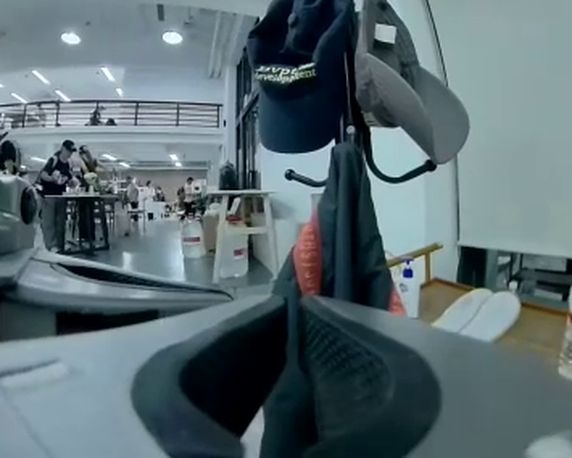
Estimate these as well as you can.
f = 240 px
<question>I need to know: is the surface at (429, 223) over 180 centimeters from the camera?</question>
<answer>nope</answer>
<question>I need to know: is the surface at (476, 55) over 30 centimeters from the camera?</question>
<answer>yep</answer>
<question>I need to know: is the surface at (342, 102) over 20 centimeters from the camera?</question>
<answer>yep</answer>
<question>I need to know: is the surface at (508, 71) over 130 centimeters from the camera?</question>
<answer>nope</answer>
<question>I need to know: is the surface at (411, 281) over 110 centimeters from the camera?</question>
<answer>nope</answer>
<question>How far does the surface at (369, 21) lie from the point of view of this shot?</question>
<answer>Maybe 233 millimeters.</answer>
